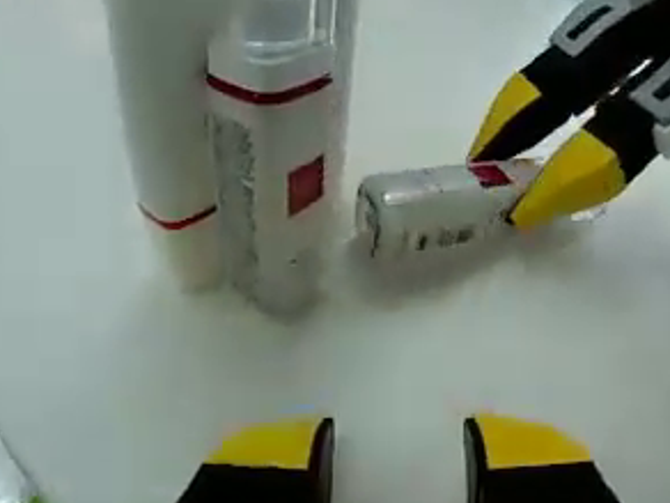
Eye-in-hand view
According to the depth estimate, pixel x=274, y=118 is 11.8 centimetres from the camera.
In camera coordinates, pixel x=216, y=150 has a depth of 13.6 centimetres.
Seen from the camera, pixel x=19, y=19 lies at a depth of 47.8 centimetres.
